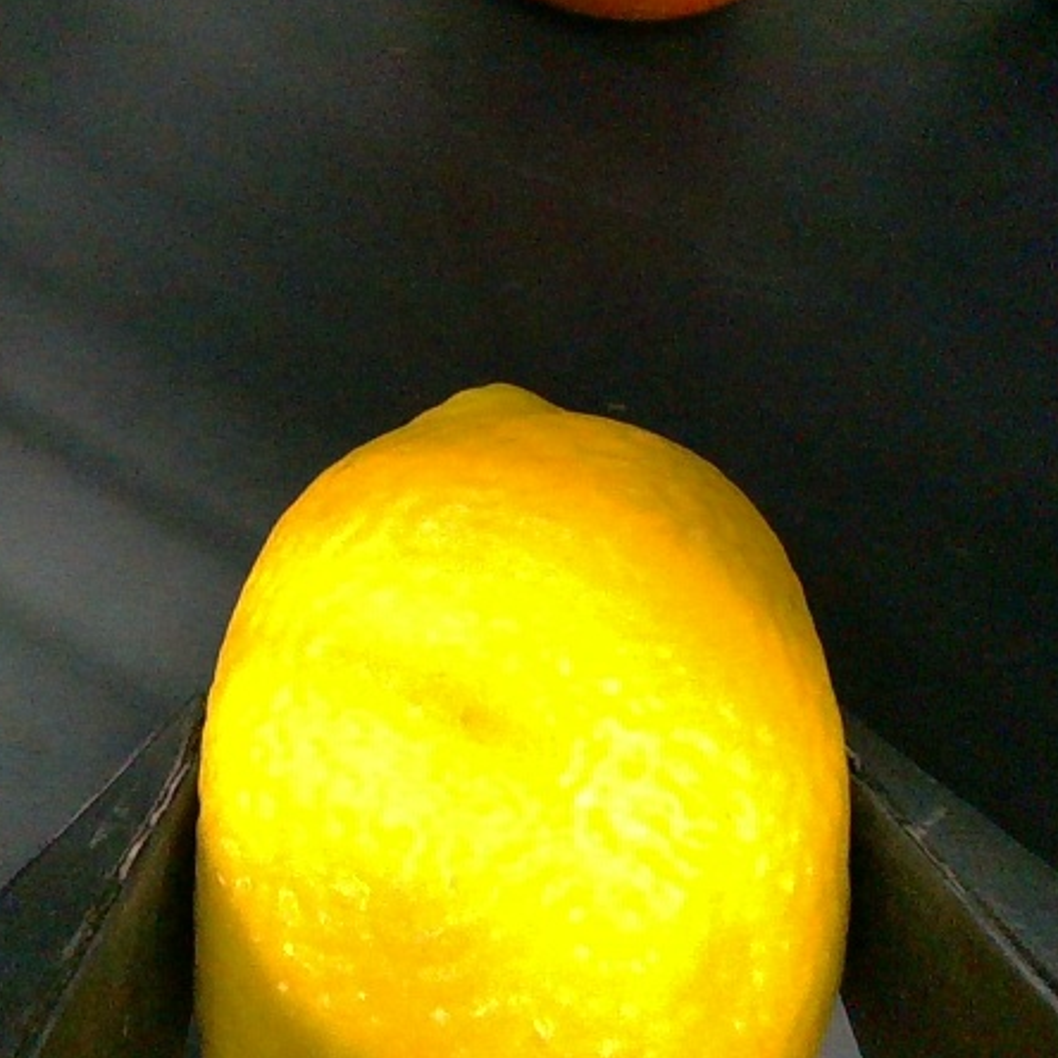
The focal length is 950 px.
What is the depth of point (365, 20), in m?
0.20
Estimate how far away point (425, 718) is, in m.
0.07
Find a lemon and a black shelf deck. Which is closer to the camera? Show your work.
Lemon: pixel (523, 756), depth ≈ 6.8 cm
Black shelf deck: pixel (17, 291), depth ≈ 16.5 cm
Comparison: 6.8 < 16.5
Closer: lemon
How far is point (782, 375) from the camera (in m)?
0.17
